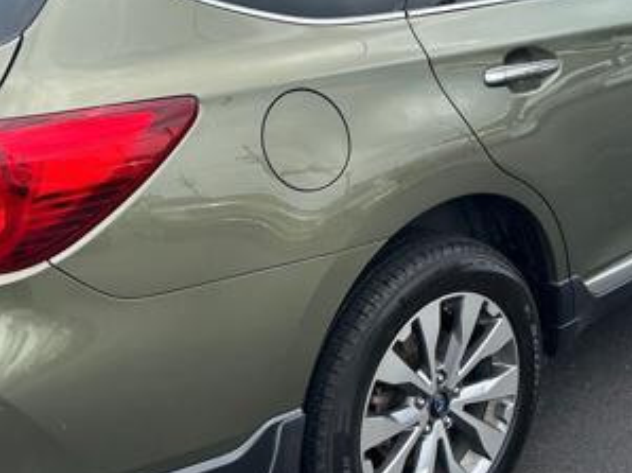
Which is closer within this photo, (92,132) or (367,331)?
(92,132)

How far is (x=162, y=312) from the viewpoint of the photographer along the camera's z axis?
1.95 meters

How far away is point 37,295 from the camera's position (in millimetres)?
1841

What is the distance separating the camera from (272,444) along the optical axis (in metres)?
2.18

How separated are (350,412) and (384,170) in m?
0.53

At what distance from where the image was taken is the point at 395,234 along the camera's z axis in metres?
2.30

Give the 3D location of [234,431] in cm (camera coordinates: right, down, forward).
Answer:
(-16, 39, 211)

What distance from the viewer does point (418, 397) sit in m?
2.46

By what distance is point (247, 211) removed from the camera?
2005 millimetres

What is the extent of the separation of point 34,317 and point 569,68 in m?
1.50

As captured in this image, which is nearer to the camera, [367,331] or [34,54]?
[34,54]

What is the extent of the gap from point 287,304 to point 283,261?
3.6 inches

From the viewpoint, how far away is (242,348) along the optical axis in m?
2.06

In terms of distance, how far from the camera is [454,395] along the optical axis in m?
2.53

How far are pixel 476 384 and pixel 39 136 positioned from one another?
1.29m

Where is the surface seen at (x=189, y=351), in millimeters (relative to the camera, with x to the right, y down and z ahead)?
(-240, 218, 1995)

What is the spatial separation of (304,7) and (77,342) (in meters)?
0.86

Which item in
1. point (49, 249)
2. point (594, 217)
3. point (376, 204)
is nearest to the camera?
point (49, 249)

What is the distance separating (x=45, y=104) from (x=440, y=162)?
0.90 meters

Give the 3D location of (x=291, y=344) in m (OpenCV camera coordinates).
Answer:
(-0.05, 0.22, 2.14)

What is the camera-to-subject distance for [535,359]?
273 cm

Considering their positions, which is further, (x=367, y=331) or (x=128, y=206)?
(x=367, y=331)

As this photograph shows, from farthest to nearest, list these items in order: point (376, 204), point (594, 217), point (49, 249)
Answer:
point (594, 217)
point (376, 204)
point (49, 249)
